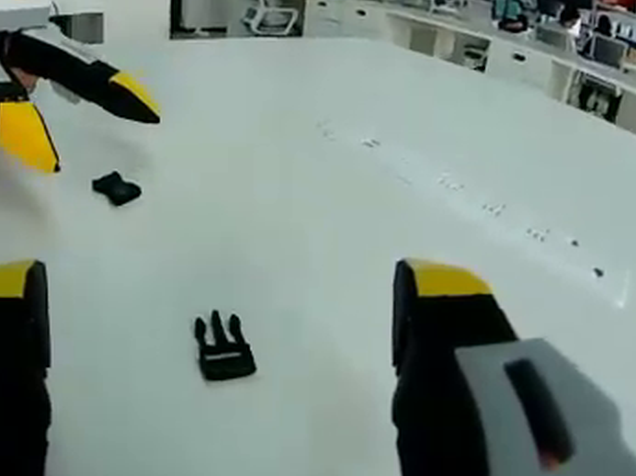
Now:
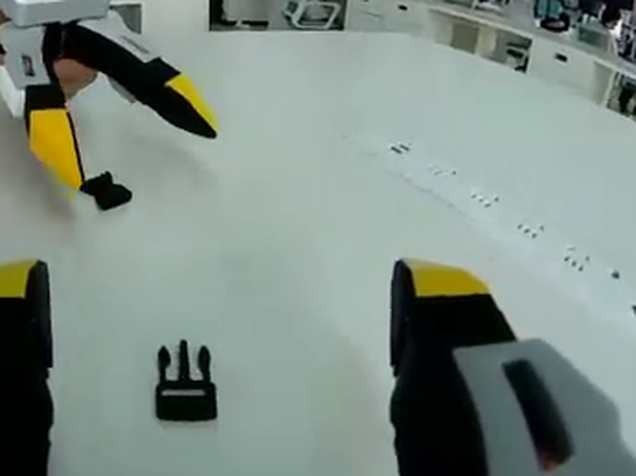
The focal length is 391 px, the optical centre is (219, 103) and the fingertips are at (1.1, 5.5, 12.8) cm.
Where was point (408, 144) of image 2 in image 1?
[378, 139]
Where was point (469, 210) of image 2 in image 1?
[437, 194]
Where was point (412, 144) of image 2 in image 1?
[381, 139]
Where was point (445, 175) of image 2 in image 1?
[413, 165]
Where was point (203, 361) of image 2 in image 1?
[234, 327]
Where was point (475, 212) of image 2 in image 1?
[442, 195]
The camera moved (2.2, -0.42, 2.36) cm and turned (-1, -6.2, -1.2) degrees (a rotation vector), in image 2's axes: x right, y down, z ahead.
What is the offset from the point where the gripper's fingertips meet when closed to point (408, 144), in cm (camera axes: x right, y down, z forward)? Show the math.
In image 1: (378, 139)
Lens distortion: too large to triangulate
Estimated depth: about 32.0 cm
Right of the camera: about 17.0 cm
Down from the camera: about 3.7 cm
From the fingertips = (right, down, depth) - fingertips = (17.0, 3.7, 32.0) - (1.1, 5.5, 12.8) = (15.9, -1.8, 19.2) cm
Is that point where the fingertips would close? no
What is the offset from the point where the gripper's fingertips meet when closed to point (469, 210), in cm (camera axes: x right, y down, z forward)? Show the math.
In image 1: (437, 194)
Lens distortion: too large to triangulate
Estimated depth: about 23.1 cm
Right of the camera: about 18.0 cm
Down from the camera: about 7.7 cm
From the fingertips = (right, down, depth) - fingertips = (18.0, 7.7, 23.1) - (1.1, 5.5, 12.8) = (16.9, 2.2, 10.3) cm
Is that point where the fingertips would close? no
